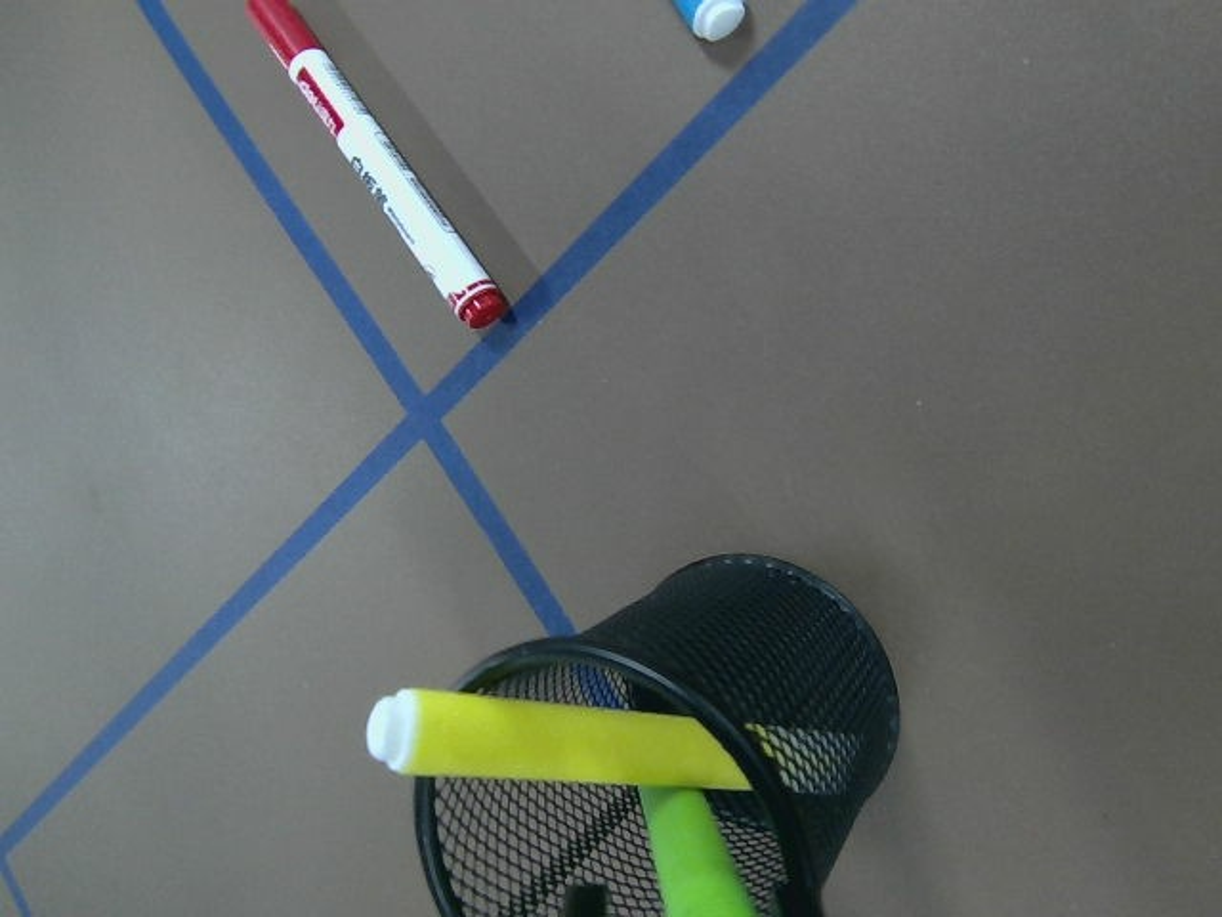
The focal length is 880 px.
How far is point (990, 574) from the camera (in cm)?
22.4
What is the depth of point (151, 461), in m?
0.378
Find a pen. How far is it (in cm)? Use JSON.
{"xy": [461, 277], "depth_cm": 27.4}
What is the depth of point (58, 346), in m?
0.400
